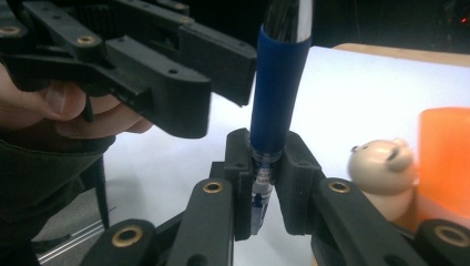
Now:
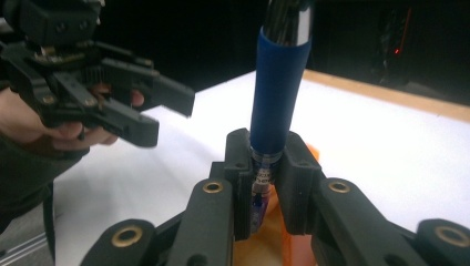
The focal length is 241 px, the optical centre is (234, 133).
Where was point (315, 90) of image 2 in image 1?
[382, 65]
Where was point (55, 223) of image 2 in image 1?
[110, 213]
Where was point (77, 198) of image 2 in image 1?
[130, 189]
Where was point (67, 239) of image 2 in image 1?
hidden
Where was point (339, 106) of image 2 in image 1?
[420, 80]
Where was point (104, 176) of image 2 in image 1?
[156, 166]
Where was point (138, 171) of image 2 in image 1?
[190, 160]
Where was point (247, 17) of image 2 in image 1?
out of view
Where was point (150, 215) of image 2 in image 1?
hidden
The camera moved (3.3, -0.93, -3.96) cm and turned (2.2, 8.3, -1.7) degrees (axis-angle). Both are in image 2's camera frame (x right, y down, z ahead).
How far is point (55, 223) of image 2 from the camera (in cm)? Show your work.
Same point in image 1: (110, 213)
Lens distortion: small
With the camera's turn undone = (110, 213) rotated by (-2.2, -8.3, 1.7) degrees = (57, 227)
Shift in y = 227 − 223 = 4 px, too small to triangulate
Depth by eye ≈ 26.3 cm
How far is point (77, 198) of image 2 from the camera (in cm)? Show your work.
Same point in image 1: (130, 189)
Lens distortion: small
With the camera's turn undone = (130, 189) rotated by (-2.2, -8.3, 1.7) degrees = (82, 200)
Shift in x = 82 − 77 = 5 px, too small to triangulate
Depth by eye ≈ 29.1 cm
